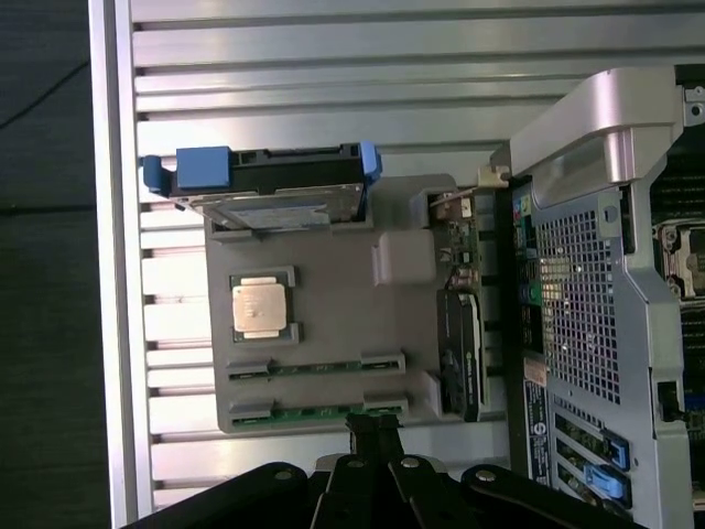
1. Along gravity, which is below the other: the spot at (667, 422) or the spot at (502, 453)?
The spot at (502, 453) is lower.
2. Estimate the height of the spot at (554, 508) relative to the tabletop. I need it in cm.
It's 29.1cm up.
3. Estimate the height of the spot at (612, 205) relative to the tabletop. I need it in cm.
It's 15.5cm up.
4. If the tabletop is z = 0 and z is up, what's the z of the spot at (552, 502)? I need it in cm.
It's 28.9cm up.
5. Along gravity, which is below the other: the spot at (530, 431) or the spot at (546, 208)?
The spot at (530, 431) is lower.
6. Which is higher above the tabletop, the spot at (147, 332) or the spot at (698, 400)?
It's the spot at (698, 400).
